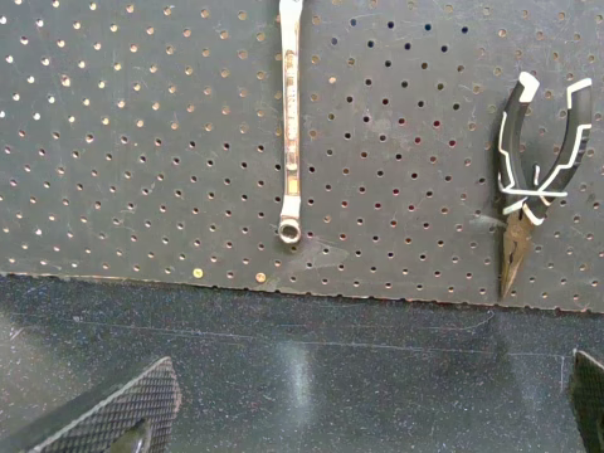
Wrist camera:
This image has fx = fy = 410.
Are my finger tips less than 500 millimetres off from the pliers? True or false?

true

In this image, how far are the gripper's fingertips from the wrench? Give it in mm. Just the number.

237

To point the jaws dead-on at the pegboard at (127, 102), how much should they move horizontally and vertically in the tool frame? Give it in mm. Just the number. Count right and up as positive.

(-190, 23)

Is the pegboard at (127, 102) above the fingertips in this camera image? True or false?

true

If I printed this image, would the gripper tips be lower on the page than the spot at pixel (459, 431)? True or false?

false

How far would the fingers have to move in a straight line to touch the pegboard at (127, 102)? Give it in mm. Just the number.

297

